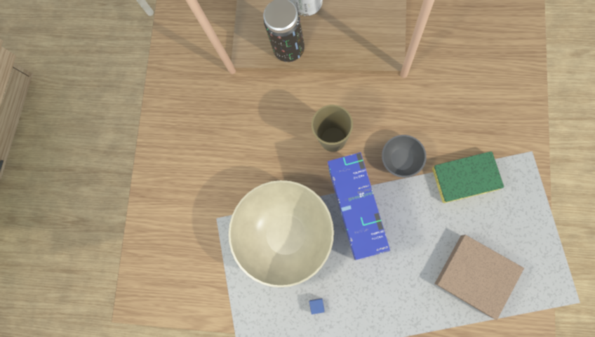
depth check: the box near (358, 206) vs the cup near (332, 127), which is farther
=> the cup
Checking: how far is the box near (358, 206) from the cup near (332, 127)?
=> 199 millimetres
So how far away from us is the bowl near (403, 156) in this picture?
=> 889 millimetres
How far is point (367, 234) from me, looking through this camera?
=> 771 millimetres
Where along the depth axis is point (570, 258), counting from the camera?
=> 1602 millimetres
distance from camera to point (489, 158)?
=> 851 millimetres
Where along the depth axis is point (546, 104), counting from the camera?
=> 887 millimetres
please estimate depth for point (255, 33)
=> 955 millimetres
